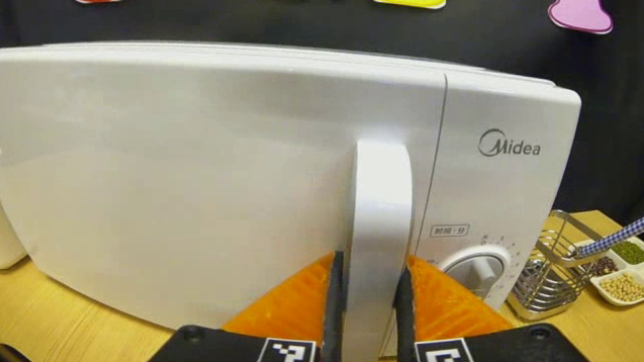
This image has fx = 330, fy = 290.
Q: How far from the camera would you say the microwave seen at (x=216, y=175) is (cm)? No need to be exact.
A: 13
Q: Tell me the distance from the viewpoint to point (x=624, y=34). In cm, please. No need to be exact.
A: 37
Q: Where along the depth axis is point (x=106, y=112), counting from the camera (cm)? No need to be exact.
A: 12
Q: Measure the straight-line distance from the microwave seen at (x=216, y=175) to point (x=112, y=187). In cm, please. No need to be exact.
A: 7
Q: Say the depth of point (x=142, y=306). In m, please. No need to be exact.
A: 0.19
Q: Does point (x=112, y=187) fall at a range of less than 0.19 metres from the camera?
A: yes
